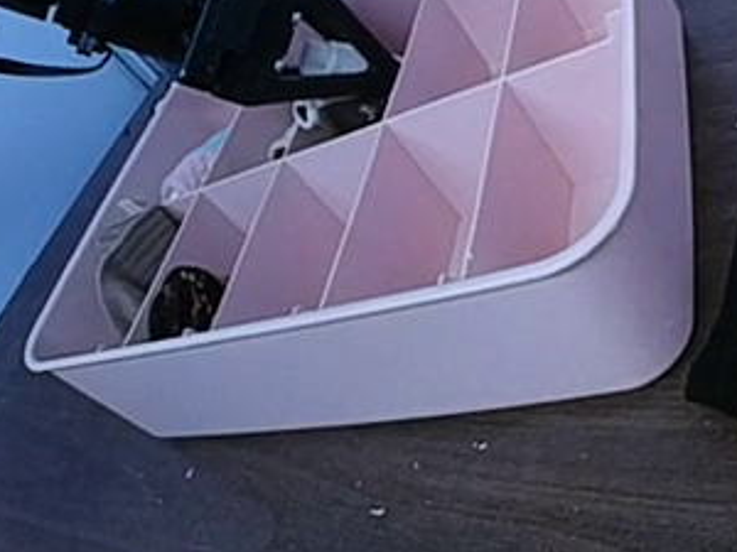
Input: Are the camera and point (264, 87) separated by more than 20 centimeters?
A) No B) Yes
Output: B
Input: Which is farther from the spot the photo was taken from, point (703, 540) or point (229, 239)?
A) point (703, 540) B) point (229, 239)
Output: B
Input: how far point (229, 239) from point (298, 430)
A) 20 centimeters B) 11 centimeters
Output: B
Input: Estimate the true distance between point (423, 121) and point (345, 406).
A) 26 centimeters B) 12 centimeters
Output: B
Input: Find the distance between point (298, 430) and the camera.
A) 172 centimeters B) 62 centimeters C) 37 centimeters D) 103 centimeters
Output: C
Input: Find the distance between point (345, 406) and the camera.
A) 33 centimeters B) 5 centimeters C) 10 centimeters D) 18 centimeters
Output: A
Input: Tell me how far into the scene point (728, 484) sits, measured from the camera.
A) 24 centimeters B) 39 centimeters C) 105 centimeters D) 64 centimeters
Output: A
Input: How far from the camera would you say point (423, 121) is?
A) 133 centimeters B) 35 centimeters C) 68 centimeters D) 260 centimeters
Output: B
